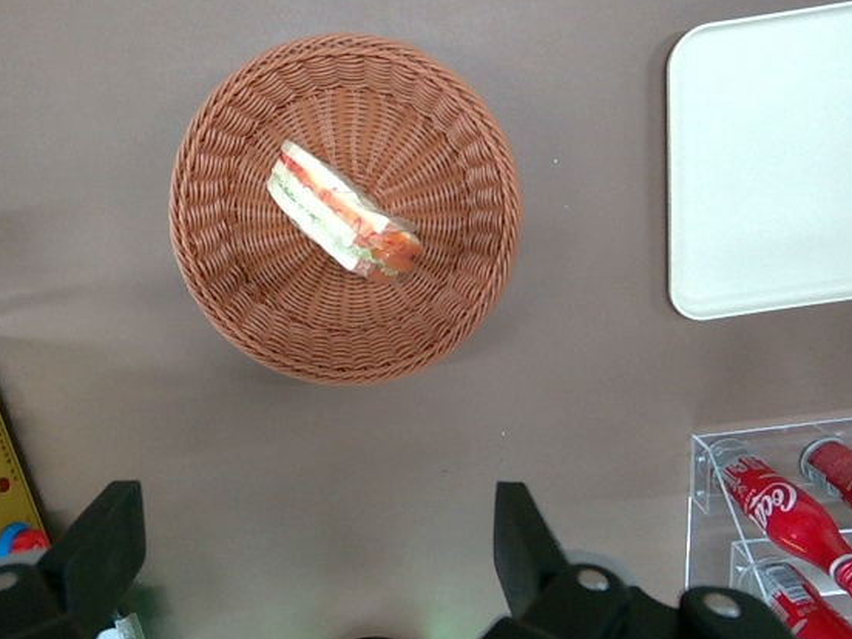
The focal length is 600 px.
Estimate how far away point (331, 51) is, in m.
0.466
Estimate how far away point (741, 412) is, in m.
0.609
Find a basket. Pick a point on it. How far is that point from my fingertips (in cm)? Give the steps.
Where the fingertips would meet: pixel (324, 491), depth ~ 16.3 cm
Basket: pixel (361, 99), depth ~ 51.6 cm
Ahead = object depth - fingertip depth = 51.6 - 16.3 = 35.3 cm
Right of the fingertips ~ 0.6 cm
Down from the fingertips ~ -22.5 cm
Straight-line distance = sqrt(ahead**2 + right**2 + down**2) = sqrt(35.3**2 + 0.6**2 + (-22.5)**2) = 41.9 cm
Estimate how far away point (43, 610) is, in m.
0.096
